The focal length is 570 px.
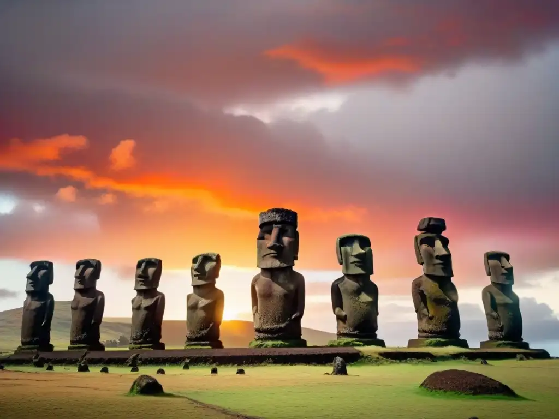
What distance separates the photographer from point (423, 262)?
16781 mm

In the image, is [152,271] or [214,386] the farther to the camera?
[152,271]

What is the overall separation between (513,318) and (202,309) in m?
9.49

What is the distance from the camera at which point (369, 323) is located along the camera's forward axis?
15.2 meters

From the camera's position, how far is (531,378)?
886 cm

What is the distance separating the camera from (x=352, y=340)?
48.8 ft

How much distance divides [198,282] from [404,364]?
269 inches

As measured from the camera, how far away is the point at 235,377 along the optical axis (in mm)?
9148

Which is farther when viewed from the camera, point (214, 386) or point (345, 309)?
point (345, 309)

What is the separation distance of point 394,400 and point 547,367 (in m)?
6.74

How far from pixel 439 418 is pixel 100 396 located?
12.1 ft

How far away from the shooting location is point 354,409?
5.45m

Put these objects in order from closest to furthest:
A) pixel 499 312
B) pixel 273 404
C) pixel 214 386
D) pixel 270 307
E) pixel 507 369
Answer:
pixel 273 404 < pixel 214 386 < pixel 507 369 < pixel 270 307 < pixel 499 312

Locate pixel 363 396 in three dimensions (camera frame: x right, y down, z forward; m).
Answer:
(0.96, 2.14, 6.49)

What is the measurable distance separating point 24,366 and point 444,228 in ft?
40.4

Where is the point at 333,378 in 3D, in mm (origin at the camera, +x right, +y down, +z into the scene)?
(827, 2605, 8734)

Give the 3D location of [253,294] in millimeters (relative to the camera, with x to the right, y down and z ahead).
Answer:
(-722, 2314, 15492)

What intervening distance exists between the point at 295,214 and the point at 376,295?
319 cm

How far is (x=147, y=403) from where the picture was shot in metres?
5.67

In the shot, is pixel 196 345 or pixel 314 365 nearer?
pixel 314 365

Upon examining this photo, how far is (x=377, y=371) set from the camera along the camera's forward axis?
10.4 m

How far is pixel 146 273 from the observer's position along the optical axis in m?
17.8

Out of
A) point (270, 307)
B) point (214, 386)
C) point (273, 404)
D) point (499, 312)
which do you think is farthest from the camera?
point (499, 312)
